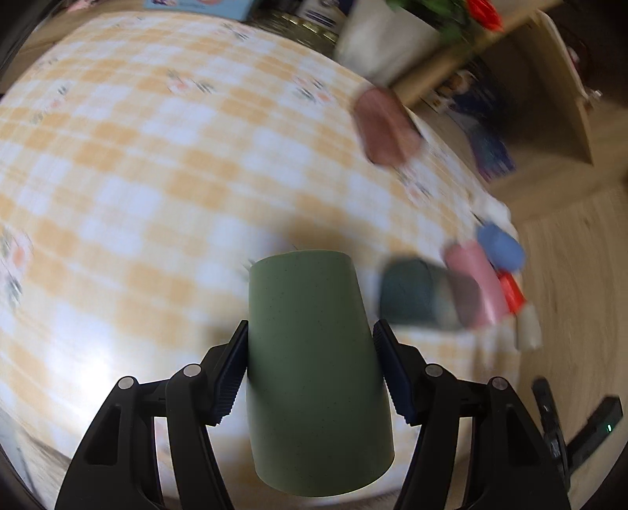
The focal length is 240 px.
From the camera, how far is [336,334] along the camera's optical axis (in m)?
0.094

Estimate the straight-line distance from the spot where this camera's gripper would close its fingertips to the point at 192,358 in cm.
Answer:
8.6

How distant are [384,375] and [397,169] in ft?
0.886

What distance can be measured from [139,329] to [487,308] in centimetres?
33.9

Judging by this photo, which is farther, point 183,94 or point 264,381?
point 183,94

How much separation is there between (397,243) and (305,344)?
0.195 m

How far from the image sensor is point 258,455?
0.251 feet

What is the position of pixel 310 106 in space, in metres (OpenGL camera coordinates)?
(-0.003, 0.183, -0.245)

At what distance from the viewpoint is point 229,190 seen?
0.178 meters

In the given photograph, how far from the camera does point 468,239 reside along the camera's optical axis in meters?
0.346

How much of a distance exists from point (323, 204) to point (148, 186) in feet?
0.498

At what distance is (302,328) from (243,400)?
10.2cm

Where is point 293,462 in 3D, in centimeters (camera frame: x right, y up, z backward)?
(-0.7, -7.5, -6.7)

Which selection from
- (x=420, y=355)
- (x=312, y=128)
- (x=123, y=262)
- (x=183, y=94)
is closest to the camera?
(x=420, y=355)

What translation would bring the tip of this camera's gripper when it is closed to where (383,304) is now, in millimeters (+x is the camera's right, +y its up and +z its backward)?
(65, -5, -81)

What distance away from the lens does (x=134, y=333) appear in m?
0.123

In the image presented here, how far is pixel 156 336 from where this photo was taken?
13.0cm

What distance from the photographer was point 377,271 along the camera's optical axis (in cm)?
22.8

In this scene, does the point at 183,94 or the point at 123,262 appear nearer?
the point at 123,262

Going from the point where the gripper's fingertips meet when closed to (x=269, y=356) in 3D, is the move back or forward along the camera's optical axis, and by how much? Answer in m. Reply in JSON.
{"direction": "back", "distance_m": 0.039}

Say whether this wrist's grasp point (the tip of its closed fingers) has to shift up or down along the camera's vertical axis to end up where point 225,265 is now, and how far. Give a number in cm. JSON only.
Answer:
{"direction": "up", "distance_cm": 3.1}

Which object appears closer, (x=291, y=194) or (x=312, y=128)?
(x=291, y=194)

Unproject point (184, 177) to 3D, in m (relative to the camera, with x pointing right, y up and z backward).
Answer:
(-0.101, 0.066, -0.163)

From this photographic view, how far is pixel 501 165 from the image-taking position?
487mm

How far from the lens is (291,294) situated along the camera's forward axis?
100mm

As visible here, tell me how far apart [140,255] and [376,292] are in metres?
0.201

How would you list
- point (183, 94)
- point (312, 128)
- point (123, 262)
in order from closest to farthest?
1. point (123, 262)
2. point (183, 94)
3. point (312, 128)
